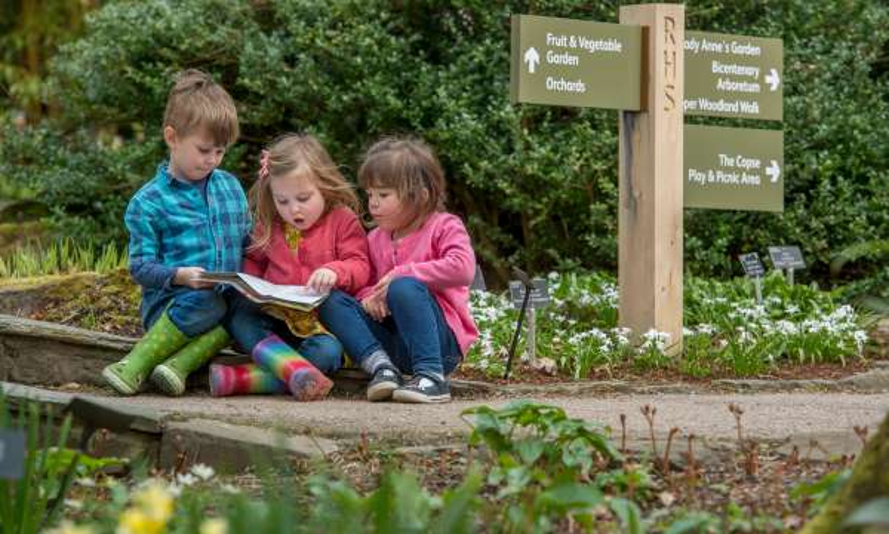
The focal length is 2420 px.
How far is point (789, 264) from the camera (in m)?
12.41
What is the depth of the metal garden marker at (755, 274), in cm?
1183.0
